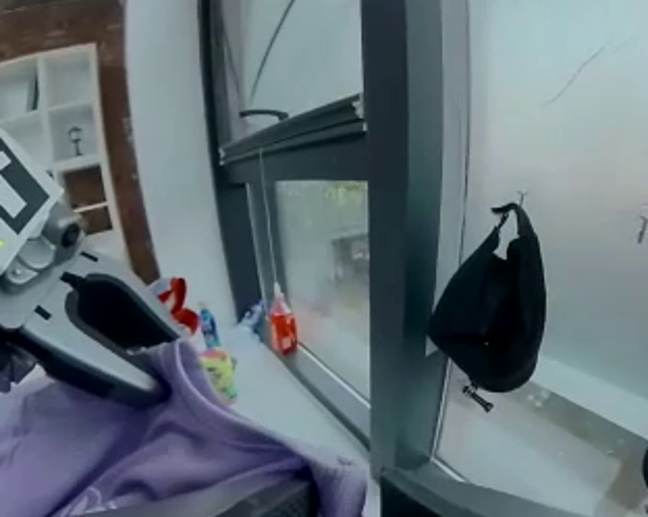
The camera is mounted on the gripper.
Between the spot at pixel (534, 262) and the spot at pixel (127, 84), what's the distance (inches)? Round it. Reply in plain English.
roughly 50 inches
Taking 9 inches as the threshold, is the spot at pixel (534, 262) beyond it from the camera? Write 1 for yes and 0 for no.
1
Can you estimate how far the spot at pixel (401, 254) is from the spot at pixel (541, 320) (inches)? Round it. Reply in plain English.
It comes to 8 inches.
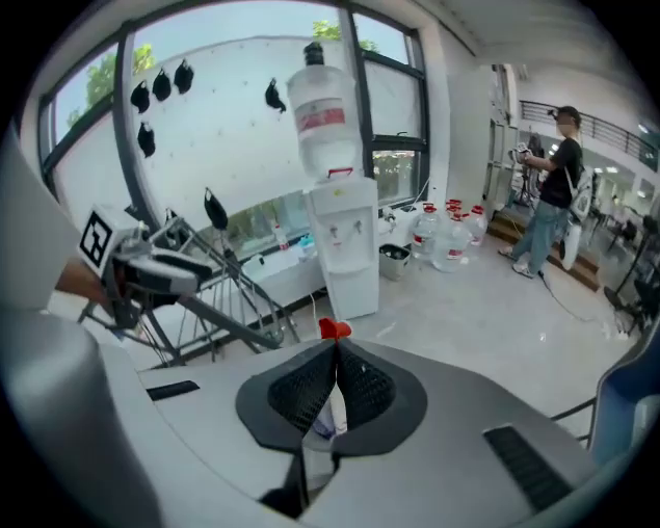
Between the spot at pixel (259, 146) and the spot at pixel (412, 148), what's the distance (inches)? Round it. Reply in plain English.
roughly 58 inches
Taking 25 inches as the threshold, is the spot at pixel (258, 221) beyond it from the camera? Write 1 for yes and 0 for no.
1
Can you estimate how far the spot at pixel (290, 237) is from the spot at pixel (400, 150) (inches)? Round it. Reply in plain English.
It comes to 54 inches.
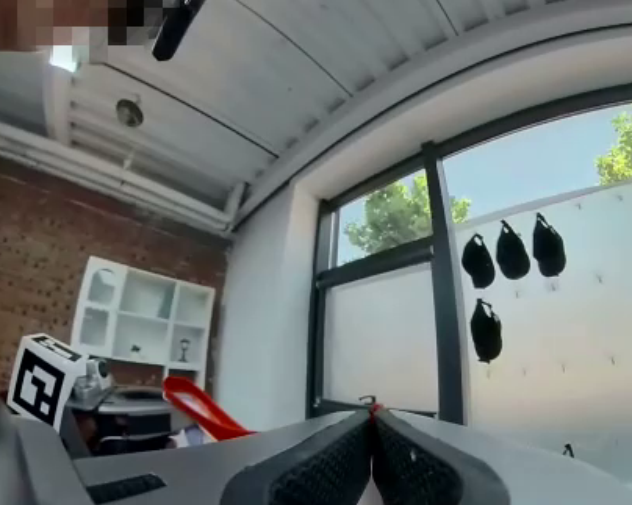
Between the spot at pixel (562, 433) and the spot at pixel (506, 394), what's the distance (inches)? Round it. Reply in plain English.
roughly 11 inches
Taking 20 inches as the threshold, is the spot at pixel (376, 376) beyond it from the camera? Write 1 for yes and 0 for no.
1
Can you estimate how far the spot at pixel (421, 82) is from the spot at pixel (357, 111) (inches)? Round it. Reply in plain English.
It comes to 16 inches.
